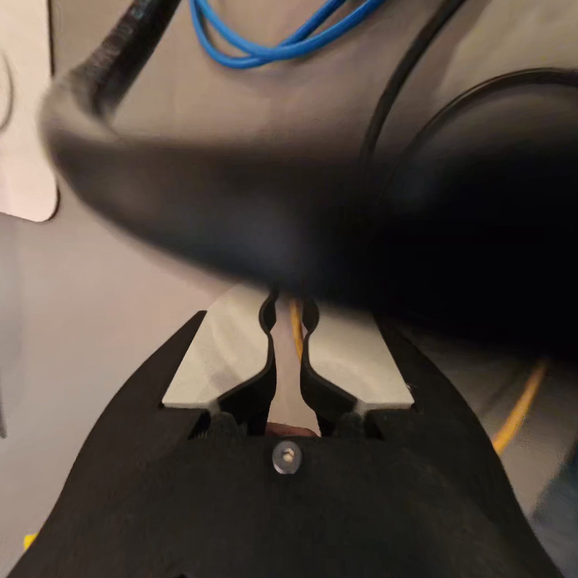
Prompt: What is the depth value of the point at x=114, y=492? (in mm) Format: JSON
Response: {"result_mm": 45}

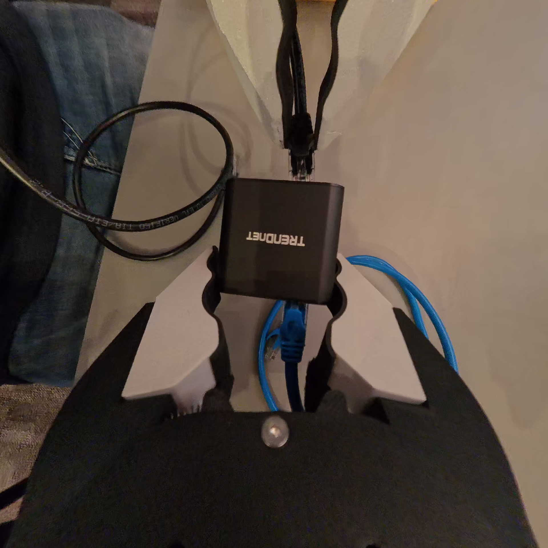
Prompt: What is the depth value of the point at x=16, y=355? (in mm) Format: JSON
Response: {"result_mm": 225}

